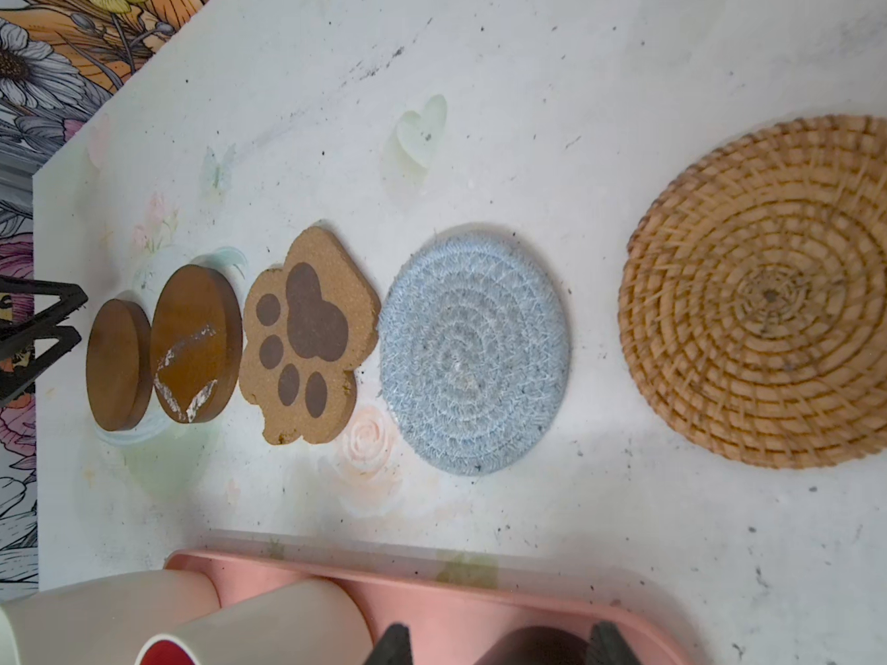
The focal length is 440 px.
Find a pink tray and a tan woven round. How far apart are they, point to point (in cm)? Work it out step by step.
Pink tray: pixel (456, 620), depth ≈ 21.2 cm
Tan woven round: pixel (817, 279), depth ≈ 14.3 cm
Difference in the image plane ≈ 18.3 cm
Depth difference = 21.2 - 14.3 = 6.9 cm
Distance = sqrt(difference in the image plane^2 + depth difference^2) = sqrt(18.3^2 + 6.9^2) = 19.6 cm
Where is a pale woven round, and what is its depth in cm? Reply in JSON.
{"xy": [473, 331], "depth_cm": 20.6}
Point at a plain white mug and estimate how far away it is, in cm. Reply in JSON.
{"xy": [59, 642], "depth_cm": 23.6}
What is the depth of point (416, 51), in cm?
23.5
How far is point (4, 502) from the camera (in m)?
0.54
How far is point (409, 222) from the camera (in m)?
0.24
